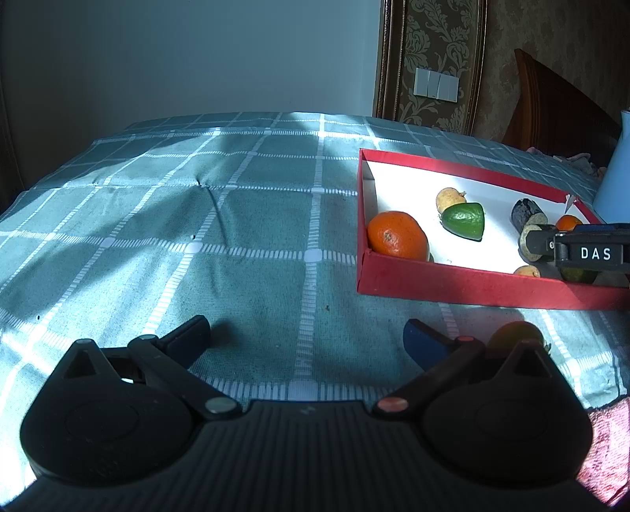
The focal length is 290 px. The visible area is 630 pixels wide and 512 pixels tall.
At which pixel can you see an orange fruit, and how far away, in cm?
(516,335), 11.8 cm

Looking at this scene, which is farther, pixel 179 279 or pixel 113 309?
pixel 179 279

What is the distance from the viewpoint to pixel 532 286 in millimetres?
147

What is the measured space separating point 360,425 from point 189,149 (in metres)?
0.430

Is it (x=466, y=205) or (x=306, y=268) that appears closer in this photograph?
(x=306, y=268)

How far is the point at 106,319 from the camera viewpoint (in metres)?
0.150

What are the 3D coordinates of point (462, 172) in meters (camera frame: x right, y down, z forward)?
(0.179, -0.088, 0.297)

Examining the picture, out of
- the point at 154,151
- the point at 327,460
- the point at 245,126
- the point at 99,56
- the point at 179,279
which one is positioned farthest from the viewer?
the point at 99,56

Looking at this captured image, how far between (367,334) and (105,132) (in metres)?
0.944

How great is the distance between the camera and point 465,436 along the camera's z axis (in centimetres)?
4.5

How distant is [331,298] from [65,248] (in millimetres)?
240

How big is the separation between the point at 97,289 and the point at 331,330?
6.47 inches

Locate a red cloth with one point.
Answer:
(606, 449)

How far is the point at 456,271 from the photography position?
151 millimetres

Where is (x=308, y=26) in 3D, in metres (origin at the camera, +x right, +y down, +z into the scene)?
(0.005, -0.614, 0.641)

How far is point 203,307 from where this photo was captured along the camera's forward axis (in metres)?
0.167

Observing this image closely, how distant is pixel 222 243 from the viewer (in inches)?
8.50

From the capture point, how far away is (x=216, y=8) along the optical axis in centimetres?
57.1

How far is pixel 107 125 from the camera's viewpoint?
0.689 m
